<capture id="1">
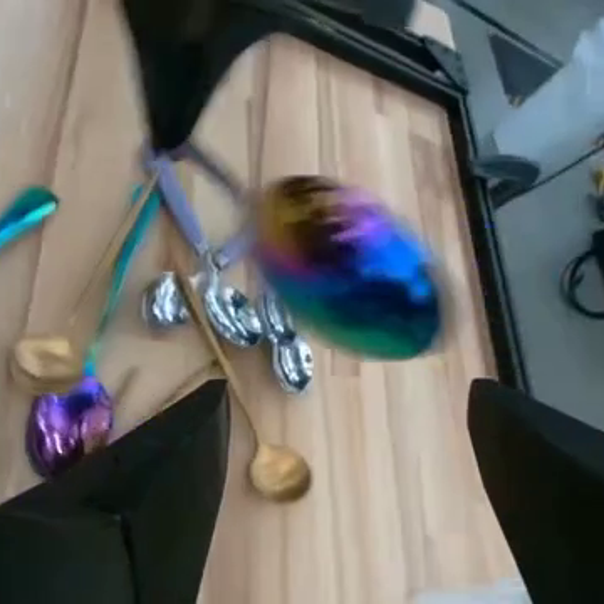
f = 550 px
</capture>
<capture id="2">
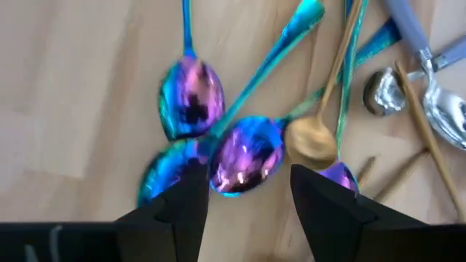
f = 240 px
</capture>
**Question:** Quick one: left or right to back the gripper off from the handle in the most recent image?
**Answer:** Left

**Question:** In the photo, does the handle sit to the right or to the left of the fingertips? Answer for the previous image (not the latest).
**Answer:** Left

